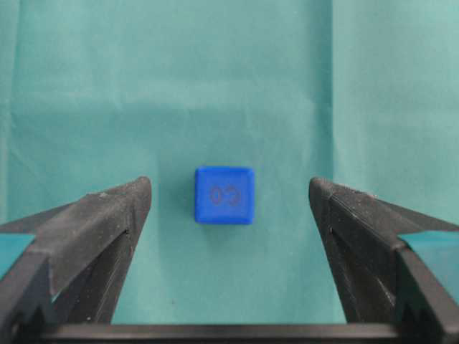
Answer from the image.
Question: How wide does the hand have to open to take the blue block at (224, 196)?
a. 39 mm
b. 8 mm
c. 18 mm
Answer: a. 39 mm

